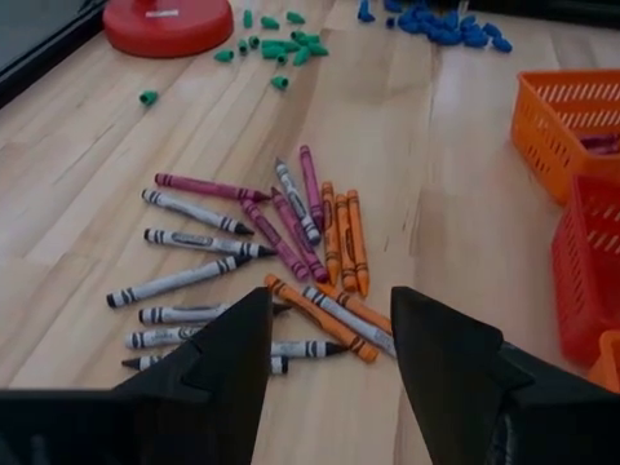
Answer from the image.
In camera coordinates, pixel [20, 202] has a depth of 31 centimetres.
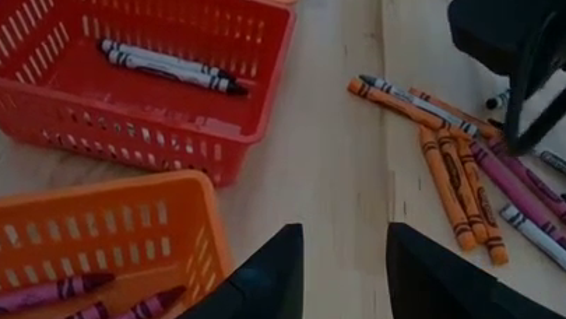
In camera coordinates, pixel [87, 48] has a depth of 30 centimetres.
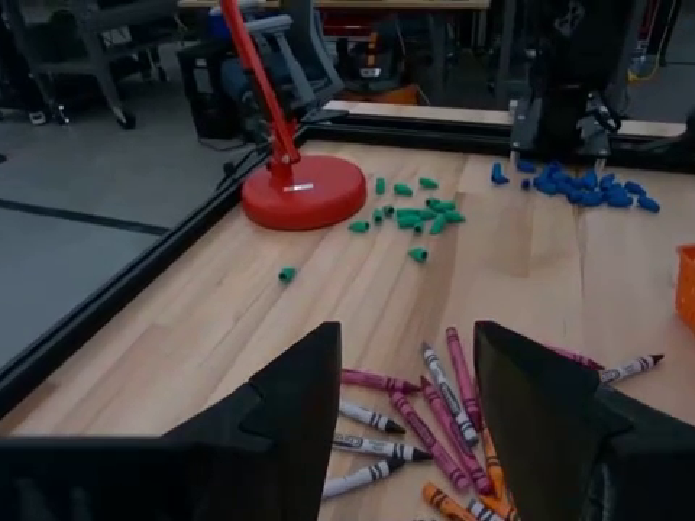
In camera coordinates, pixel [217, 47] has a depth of 265 centimetres.
